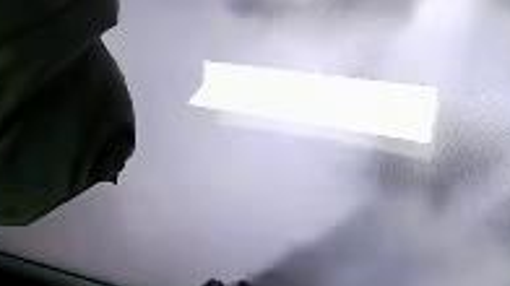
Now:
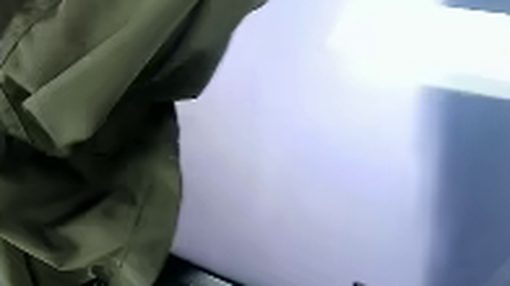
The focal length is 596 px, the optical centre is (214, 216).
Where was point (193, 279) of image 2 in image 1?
[61, 280]
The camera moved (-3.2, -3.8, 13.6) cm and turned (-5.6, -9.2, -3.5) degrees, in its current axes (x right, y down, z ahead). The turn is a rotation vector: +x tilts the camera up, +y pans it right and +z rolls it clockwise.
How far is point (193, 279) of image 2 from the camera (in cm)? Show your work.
Match in image 1: (61, 280)
Lens distortion: small
Without the rotation = (61, 280) rotated by (5.6, 9.2, 3.5) degrees = (159, 214)
Shift in y = 214 − 279 = -65 px
Pixels from centre = 214 − 216 = -2 px
Depth = (focal length × move down − pixels from centre × move ahead) ÷ shift = (596 × (-3.8) − (-2) × 13.6) ÷ (-65) = (-2264.8 − (-27.2)) ÷ (-65) = -2237.6 ÷ (-65) = 34.4 cm
